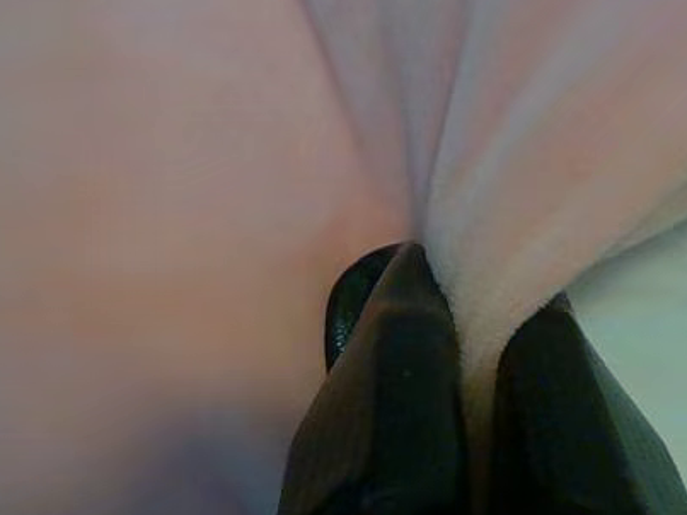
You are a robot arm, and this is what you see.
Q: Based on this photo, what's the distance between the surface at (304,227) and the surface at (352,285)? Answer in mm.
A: 21 mm
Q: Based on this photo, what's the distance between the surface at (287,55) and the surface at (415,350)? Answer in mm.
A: 68 mm
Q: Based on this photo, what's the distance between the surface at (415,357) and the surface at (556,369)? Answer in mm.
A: 13 mm
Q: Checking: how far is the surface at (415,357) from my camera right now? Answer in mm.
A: 66 mm
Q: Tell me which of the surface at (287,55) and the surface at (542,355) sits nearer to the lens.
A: the surface at (542,355)
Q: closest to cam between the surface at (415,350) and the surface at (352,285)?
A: the surface at (415,350)
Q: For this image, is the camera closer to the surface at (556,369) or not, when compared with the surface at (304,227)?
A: yes
